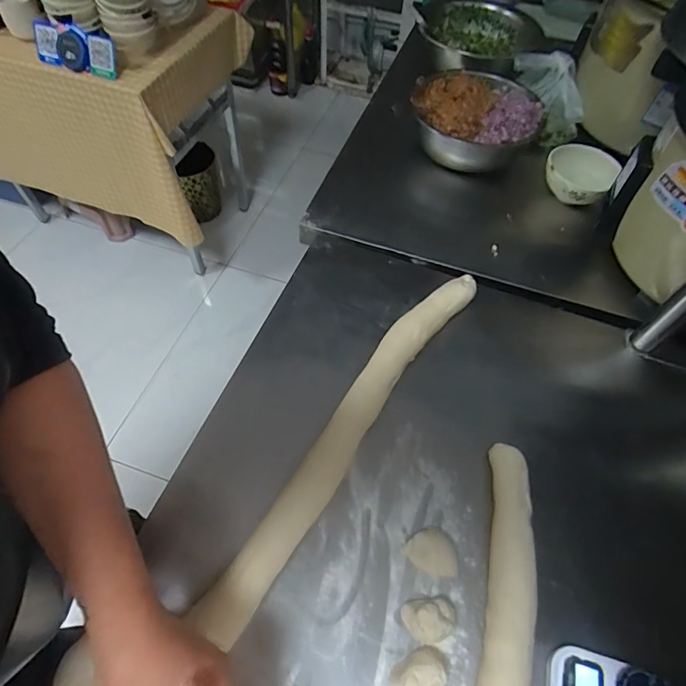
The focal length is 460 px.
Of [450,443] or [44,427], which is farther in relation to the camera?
[450,443]

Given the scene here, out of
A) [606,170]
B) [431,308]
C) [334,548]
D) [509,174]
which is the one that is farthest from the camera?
[509,174]

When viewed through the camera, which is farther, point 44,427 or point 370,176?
point 370,176

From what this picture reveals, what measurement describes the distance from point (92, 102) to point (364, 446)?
1.181m

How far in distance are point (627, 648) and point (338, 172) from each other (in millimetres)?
867

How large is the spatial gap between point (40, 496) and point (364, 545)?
316mm

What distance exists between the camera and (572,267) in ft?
2.618

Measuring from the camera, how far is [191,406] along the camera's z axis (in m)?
1.539

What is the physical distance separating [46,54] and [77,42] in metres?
0.116

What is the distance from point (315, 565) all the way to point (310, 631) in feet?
0.194

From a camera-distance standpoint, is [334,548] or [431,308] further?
[431,308]

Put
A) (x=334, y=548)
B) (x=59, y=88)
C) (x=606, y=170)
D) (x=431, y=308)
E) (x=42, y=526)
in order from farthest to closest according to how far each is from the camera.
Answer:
(x=59, y=88) → (x=606, y=170) → (x=431, y=308) → (x=334, y=548) → (x=42, y=526)

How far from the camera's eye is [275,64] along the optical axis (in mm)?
2263

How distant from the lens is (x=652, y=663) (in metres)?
0.425

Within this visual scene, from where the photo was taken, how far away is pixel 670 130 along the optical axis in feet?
2.030

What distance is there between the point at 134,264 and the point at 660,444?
1.811 m

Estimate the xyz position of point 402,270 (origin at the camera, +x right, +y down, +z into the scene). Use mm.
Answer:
(94, -115, 725)

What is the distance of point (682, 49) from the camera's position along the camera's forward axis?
29.65 inches

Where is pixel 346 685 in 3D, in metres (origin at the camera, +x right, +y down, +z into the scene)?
(0.003, 0.322, 0.428)

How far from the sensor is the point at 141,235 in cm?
179.7

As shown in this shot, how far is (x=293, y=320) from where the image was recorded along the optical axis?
63.8 cm

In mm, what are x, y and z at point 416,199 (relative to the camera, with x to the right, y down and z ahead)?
(147, -288, 912)

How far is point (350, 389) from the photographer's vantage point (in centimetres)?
55.9
